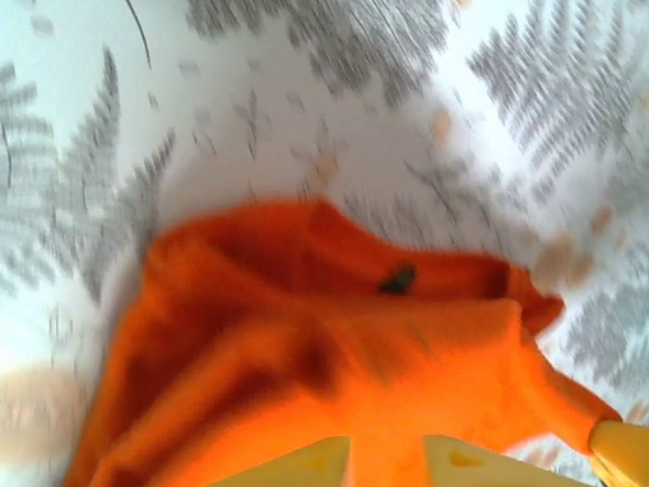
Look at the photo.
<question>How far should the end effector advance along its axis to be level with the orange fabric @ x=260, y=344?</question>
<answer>8cm along the approach axis.</answer>
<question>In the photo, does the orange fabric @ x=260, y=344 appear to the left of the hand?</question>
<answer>Yes.</answer>
